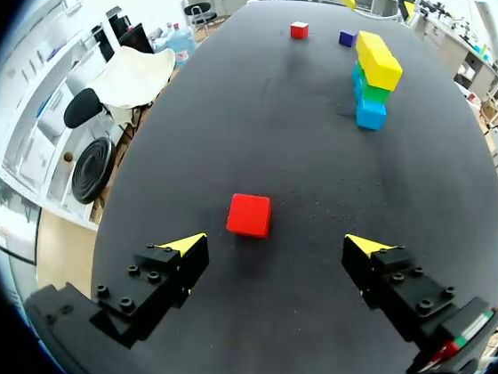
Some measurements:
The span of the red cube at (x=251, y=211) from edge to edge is 33 mm.
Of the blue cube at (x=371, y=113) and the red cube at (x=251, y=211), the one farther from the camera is the blue cube.
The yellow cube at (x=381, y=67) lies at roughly 142 mm from the camera.
